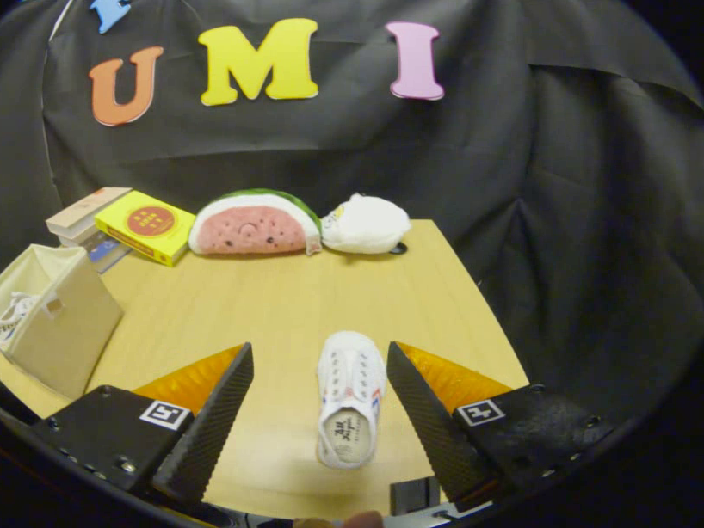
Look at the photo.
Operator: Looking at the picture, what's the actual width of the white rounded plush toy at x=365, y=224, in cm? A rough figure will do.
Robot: ~19 centimetres
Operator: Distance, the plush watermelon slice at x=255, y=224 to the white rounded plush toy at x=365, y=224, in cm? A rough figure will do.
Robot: ~23 centimetres
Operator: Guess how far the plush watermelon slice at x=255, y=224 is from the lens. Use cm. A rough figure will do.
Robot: ~57 centimetres
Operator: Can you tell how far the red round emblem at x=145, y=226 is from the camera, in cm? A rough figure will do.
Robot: ~58 centimetres
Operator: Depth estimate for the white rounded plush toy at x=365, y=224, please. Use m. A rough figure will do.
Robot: ~0.55 metres
